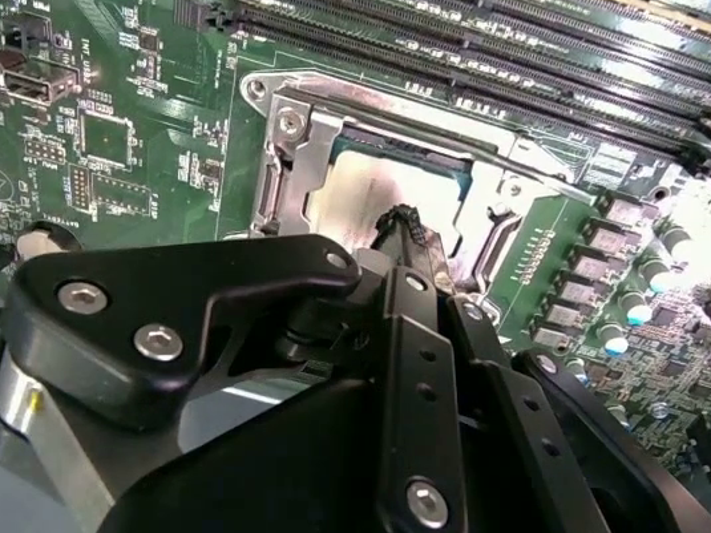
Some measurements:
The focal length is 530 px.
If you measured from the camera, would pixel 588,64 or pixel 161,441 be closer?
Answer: Pixel 161,441.
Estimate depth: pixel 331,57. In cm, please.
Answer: 15.0 cm.
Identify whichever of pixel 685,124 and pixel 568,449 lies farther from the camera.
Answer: Pixel 685,124.
